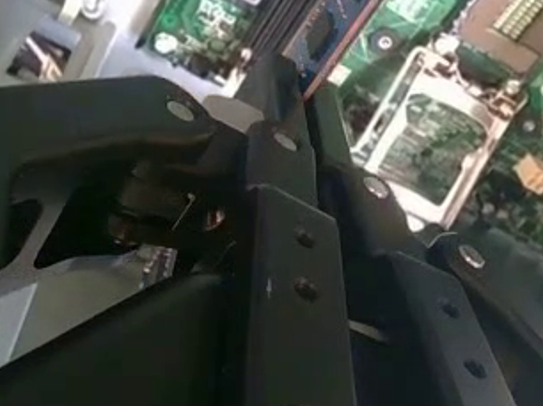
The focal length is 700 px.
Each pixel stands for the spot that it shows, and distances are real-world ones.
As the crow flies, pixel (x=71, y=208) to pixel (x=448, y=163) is 22.6 cm.
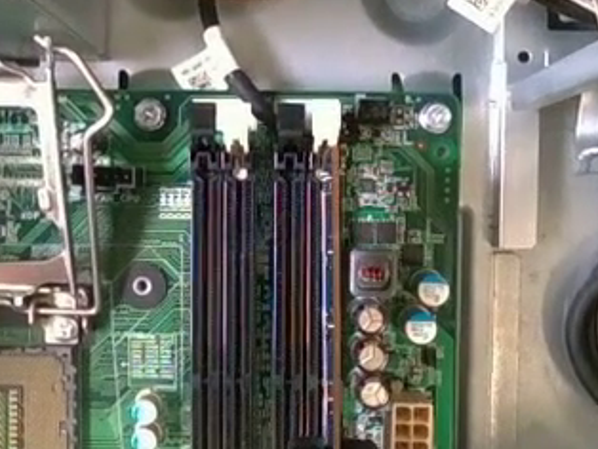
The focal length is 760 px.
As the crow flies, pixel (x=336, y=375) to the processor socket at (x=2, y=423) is 8.6 cm.
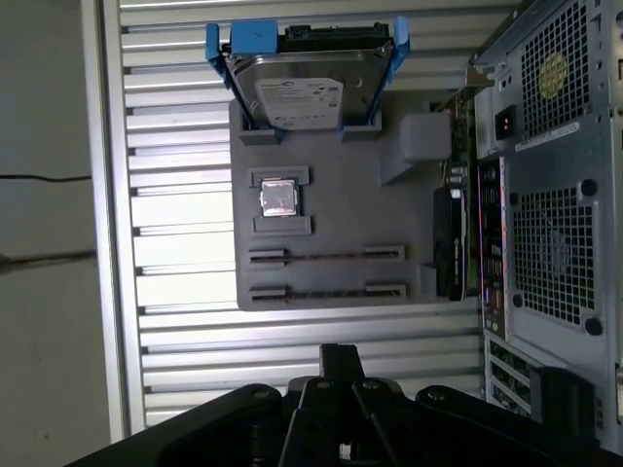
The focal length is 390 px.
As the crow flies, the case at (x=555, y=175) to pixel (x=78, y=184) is 125.8 cm.
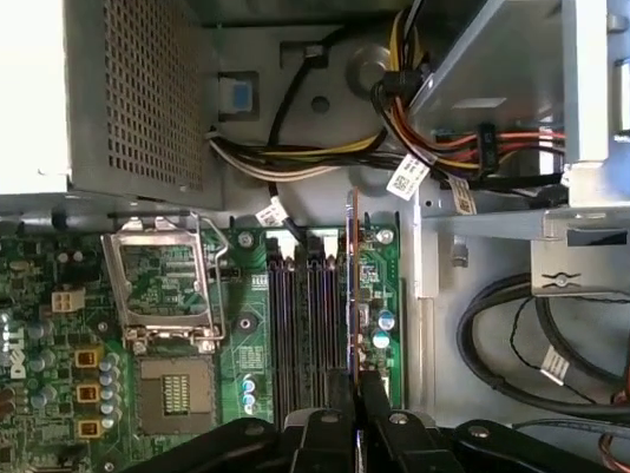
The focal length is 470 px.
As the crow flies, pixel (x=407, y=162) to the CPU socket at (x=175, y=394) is 16.7 cm.
